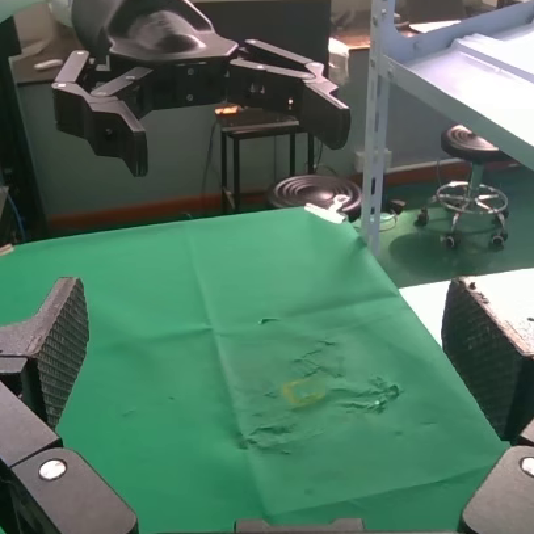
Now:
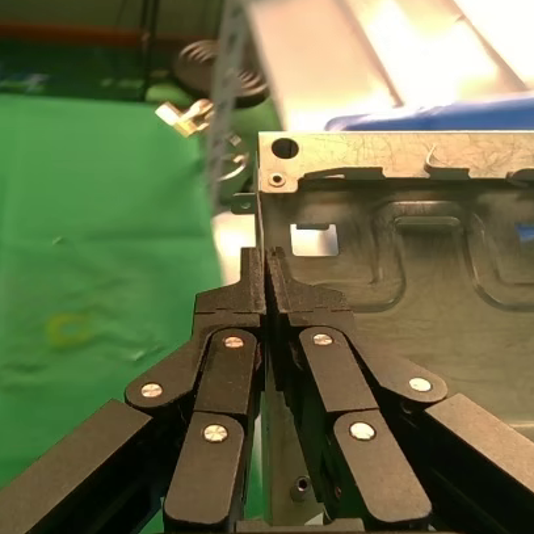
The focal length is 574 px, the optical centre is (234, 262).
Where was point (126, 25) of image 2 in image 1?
[210, 188]
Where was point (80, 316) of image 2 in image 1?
[308, 379]
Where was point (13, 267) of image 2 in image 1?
[232, 348]
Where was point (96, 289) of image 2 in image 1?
[312, 354]
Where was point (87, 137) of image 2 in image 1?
[252, 241]
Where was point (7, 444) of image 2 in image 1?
[286, 495]
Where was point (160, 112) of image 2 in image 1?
[308, 208]
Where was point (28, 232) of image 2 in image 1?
[233, 320]
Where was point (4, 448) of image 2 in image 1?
[285, 499]
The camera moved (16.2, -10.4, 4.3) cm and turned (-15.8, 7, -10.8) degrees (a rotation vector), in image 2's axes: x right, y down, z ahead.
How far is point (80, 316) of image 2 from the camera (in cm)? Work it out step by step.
In image 1: (308, 379)
Lens distortion: small
Without the rotation = (308, 379) rotated by (15.8, -7, 10.8) degrees = (229, 224)
Shift in x = 229 - 80 = 149 px
Pixels from centre = 229 - 234 = -5 px
Depth = (focal length * move right - pixels from centre * move ahead) / shift = (574 * 16.2 - (-5) * 4.3) / 149 = (9298.8 - (-21.5)) / 149 = 9320.3 / 149 = 62.6 cm
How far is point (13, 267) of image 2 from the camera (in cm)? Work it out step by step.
In image 1: (232, 348)
Lens distortion: small
Without the rotation = (232, 348) rotated by (15.8, -7, 10.8) degrees = (160, 181)
Shift in x = 160 - 13 = 147 px
Pixels from centre = 160 - 234 = -74 px
Depth = (focal length * move right - pixels from centre * move ahead) / shift = (574 * 16.2 - (-74) * 4.3) / 147 = (9298.8 - (-318.2)) / 147 = 9617 / 147 = 65.4 cm
